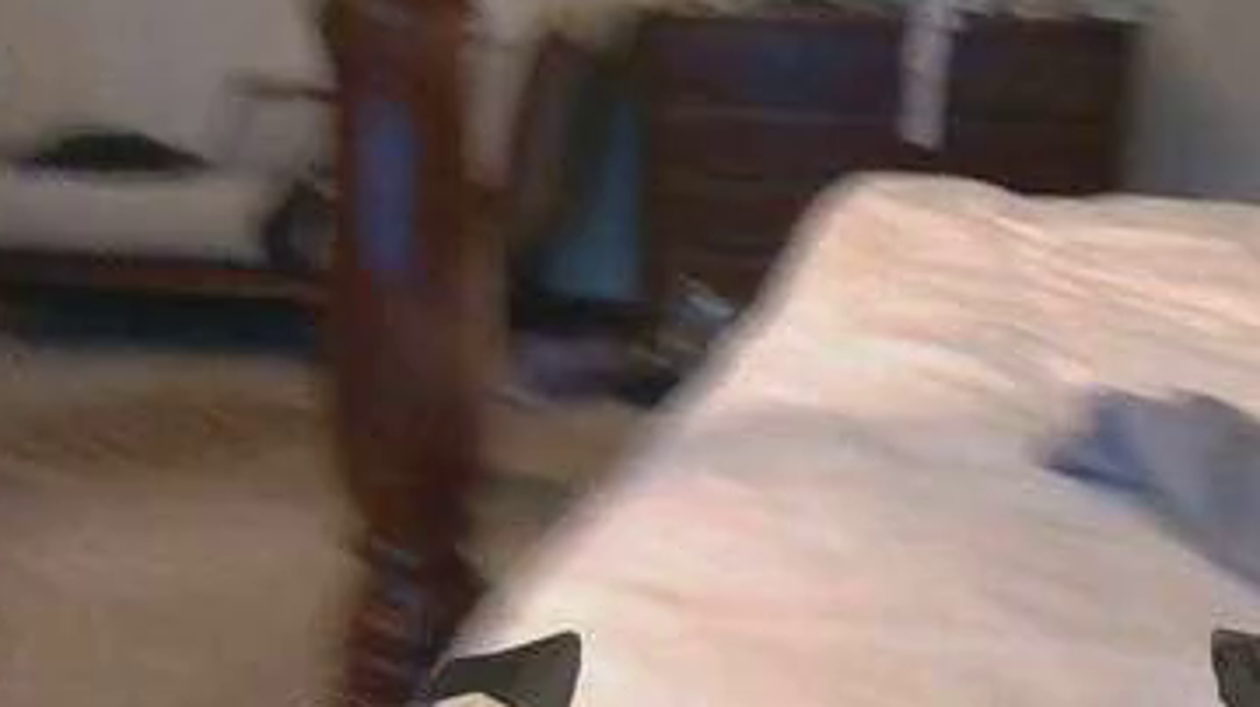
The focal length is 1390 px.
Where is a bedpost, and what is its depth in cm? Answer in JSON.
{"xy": [393, 8], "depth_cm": 70.5}
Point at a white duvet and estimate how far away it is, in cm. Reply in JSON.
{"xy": [838, 579], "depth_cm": 47.1}
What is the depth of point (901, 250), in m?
1.311
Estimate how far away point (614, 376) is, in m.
3.202
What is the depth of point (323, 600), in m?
1.983
